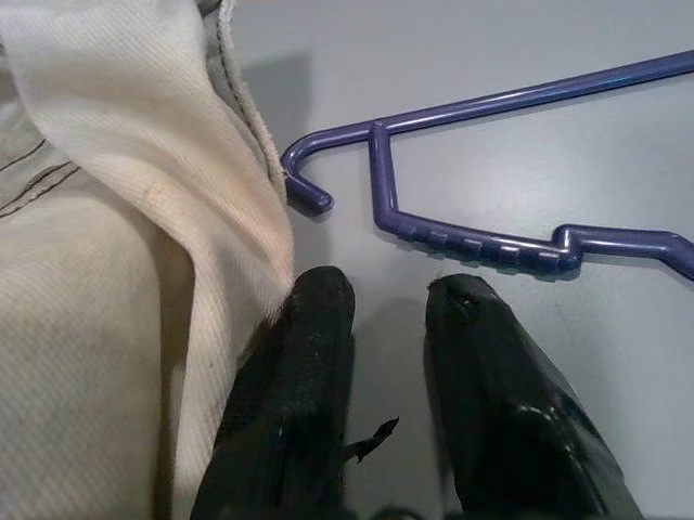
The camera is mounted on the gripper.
Which is the far one, pixel (659,458) or pixel (577,228)?
pixel (577,228)

Please give distance of pixel (48,377) from pixel (367,236). Give it in cm.
9.1

Is pixel (211,49) farther from the camera than pixel (153,388), or is it the other way around?
pixel (211,49)

How far does pixel (367,236) lie from the point of view of this shot in cm?
13.3

Let me know the depth of pixel (138,215). Give it in cm.
8.3

what is distance of pixel (48,377) to the camera
Give it in cm.
5.7

